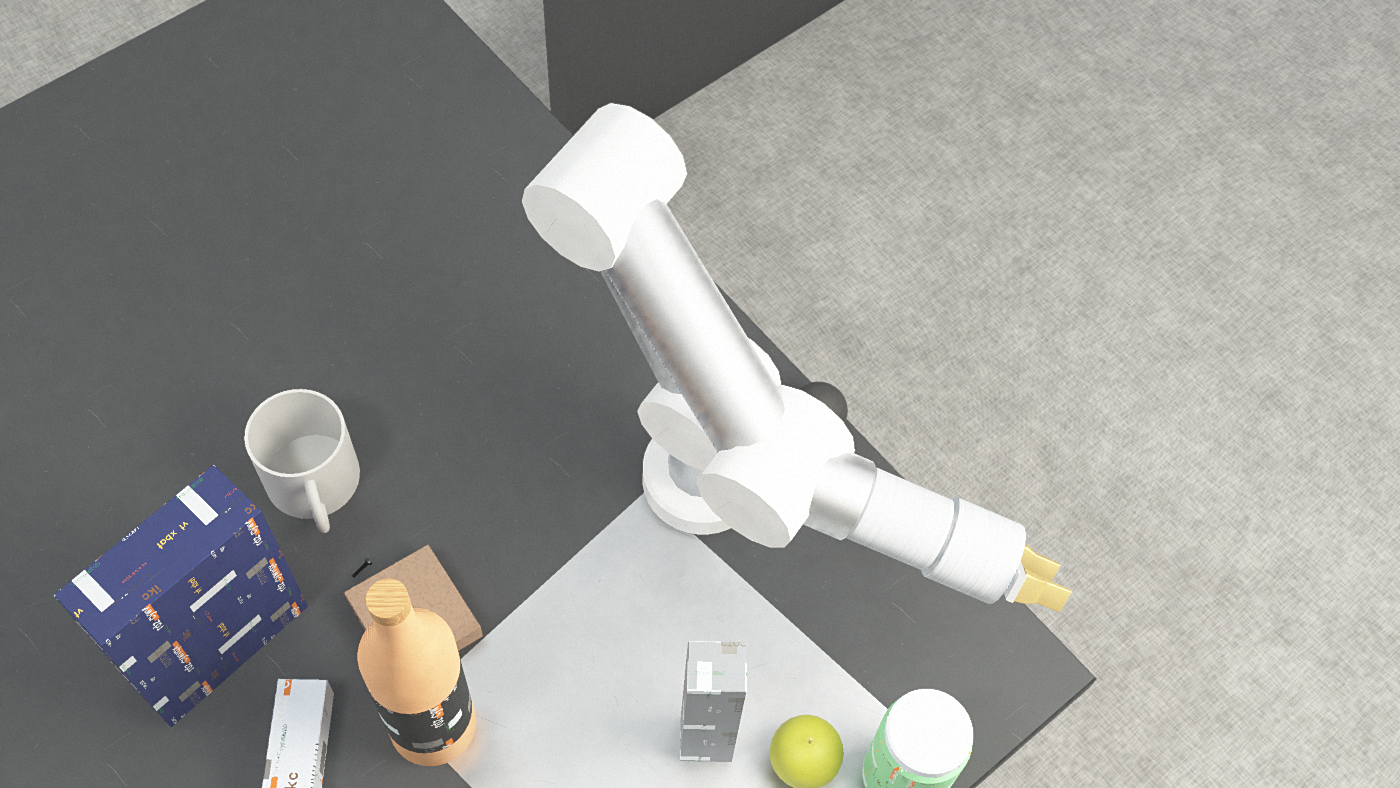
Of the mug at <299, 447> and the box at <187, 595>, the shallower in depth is the box.
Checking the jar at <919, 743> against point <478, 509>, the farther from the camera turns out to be point <478, 509>.
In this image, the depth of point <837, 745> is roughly 135 centimetres.
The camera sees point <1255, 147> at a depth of 261 centimetres.
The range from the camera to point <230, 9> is 178 centimetres.
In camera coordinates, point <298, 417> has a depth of 149 centimetres.
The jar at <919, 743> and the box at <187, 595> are 59 centimetres apart.
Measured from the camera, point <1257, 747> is 212 centimetres away.
